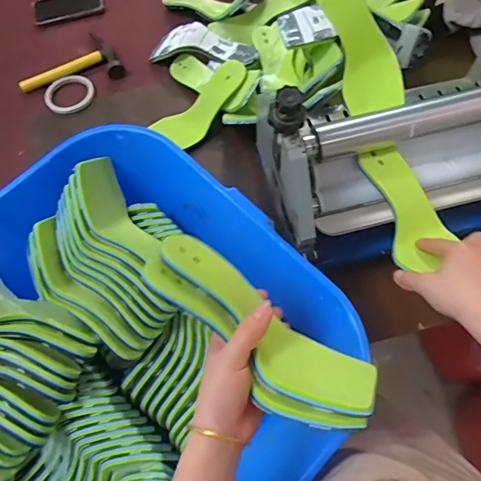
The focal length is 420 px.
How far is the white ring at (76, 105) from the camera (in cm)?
83.1
